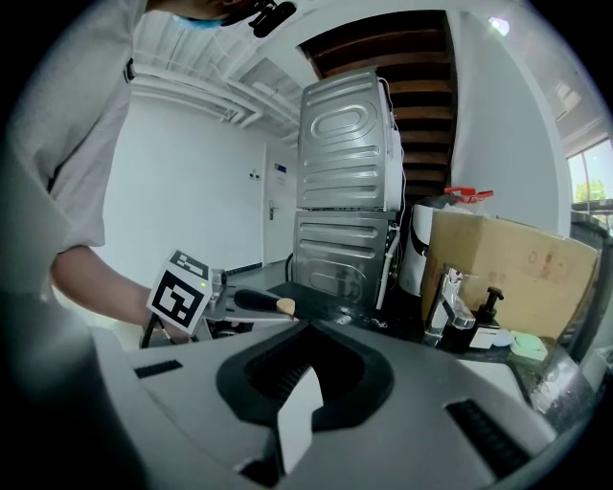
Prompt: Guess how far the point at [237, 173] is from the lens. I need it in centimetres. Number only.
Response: 182.4

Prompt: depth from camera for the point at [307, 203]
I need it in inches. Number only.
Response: 29.7

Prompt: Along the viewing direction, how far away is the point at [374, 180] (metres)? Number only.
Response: 0.557

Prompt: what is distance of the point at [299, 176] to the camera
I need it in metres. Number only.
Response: 0.759

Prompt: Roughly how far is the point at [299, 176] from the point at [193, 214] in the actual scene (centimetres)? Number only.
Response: 155.3

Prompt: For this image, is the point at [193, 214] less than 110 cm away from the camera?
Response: nope

